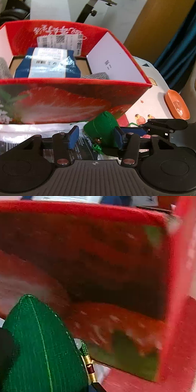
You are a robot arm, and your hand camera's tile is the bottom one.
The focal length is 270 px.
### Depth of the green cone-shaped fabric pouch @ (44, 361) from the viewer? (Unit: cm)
12.6 cm

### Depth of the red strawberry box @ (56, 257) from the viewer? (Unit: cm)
14.2 cm

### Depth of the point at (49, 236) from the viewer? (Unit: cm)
13.4 cm

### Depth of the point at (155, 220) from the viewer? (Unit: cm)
10.2 cm

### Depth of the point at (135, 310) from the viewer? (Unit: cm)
14.3 cm

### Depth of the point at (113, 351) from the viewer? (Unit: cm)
18.2 cm

